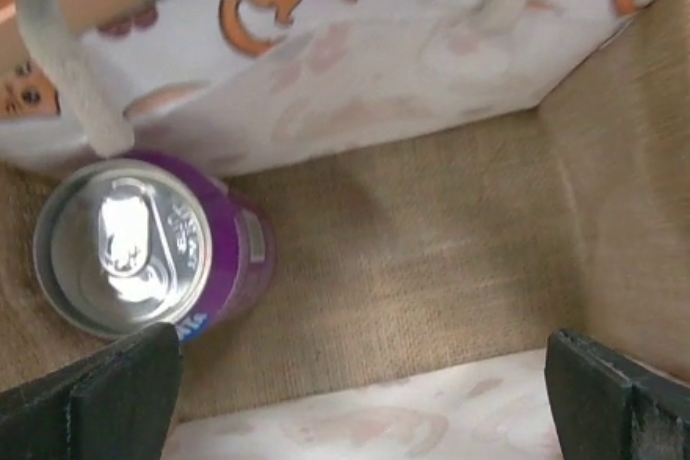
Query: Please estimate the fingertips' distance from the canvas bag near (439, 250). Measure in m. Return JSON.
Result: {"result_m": 0.156}
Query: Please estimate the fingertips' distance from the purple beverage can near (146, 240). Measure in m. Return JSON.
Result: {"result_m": 0.081}
